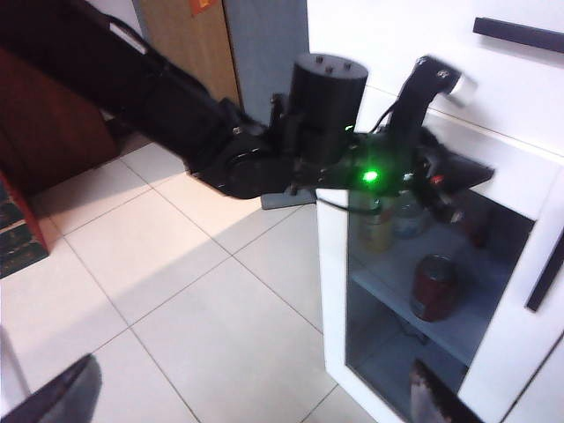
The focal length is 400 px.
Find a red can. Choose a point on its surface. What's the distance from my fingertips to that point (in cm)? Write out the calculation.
Where the fingertips would meet: pixel (249, 366), depth ≈ 9.6 cm
Red can: pixel (434, 285), depth ≈ 63.3 cm
Forward = object depth - fingertip depth = 63.3 - 9.6 = 53.7 cm
Right of the fingertips ≈ 24.0 cm
Down from the fingertips ≈ 8.2 cm
Distance = √(forward² + right² + down²) = √(53.7² + 24.0² + 8.2²) = 59.4 cm
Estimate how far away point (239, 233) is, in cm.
159.1
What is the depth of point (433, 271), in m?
0.636
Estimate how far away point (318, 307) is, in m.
1.318
